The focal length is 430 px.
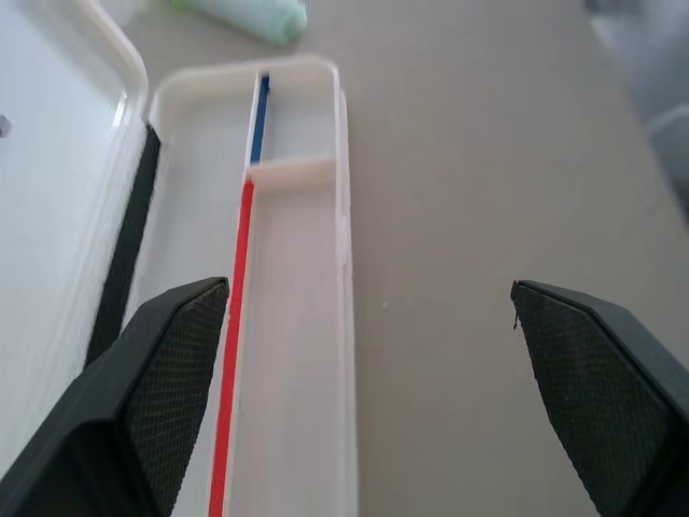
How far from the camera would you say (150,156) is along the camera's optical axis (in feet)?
0.600

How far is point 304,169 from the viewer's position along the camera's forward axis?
170 mm

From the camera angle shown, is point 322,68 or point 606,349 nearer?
point 606,349

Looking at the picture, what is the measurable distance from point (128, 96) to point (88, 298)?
0.090 metres

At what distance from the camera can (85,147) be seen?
0.507 feet

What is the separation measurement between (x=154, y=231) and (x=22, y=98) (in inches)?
2.45

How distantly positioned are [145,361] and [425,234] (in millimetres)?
117

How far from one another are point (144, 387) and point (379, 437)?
8.4cm

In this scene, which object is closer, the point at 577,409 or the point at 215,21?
the point at 577,409

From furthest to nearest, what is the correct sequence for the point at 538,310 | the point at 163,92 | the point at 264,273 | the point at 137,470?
the point at 163,92, the point at 264,273, the point at 538,310, the point at 137,470

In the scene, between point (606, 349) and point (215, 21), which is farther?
point (215, 21)

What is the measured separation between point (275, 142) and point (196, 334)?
12.6cm

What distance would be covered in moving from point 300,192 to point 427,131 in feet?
0.200

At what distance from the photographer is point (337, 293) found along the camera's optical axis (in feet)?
0.493

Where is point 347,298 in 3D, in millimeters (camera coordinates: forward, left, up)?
(149, -1, -14)

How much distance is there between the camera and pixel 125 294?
159 mm

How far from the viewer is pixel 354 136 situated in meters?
0.185

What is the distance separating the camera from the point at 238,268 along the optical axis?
15.5 centimetres

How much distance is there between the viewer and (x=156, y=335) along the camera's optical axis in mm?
69

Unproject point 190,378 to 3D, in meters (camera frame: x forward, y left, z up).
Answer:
(0.078, 0.028, -0.022)

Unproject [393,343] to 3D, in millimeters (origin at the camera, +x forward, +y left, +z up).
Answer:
(141, -16, -28)

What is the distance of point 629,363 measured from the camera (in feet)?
0.209

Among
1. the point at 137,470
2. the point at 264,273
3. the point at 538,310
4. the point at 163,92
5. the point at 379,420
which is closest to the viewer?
the point at 137,470
